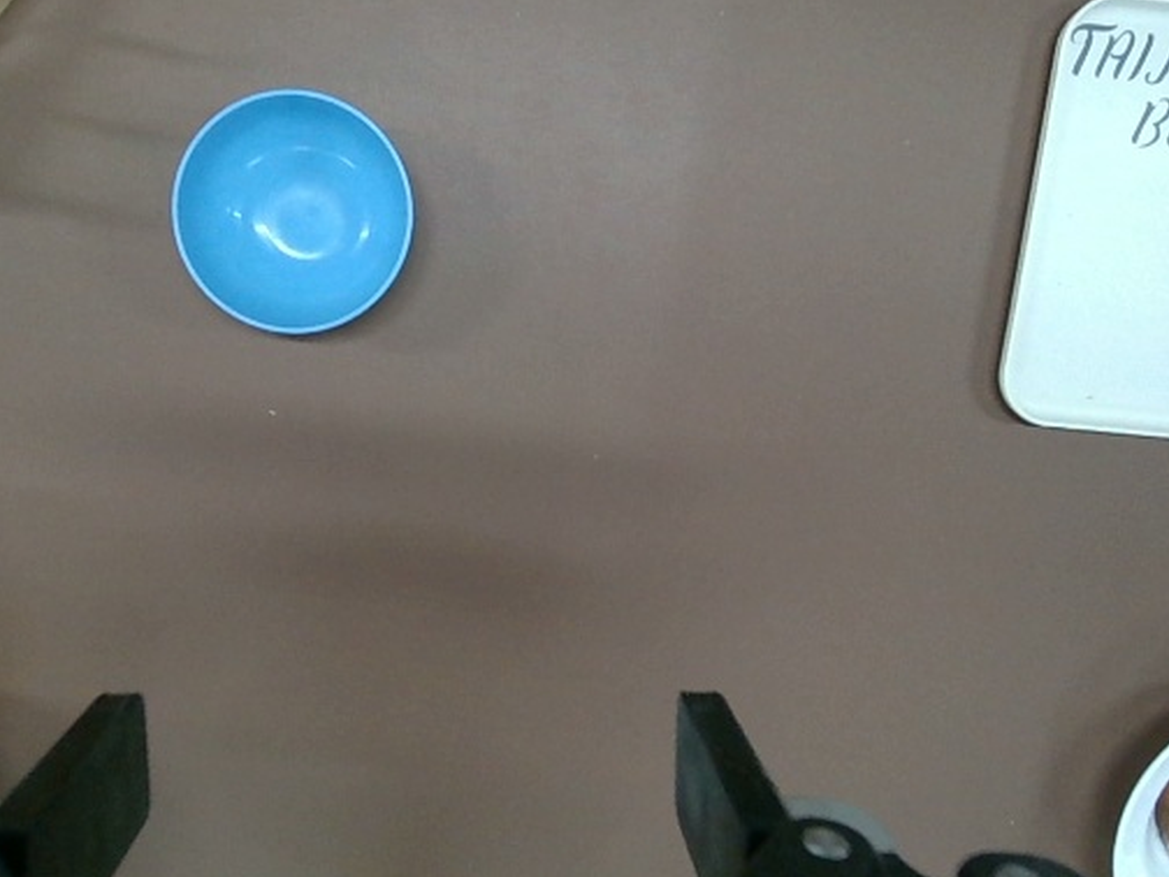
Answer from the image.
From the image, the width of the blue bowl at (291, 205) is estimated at 134 mm.
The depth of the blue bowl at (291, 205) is 539 mm.
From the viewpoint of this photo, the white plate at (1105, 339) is 567 mm away.
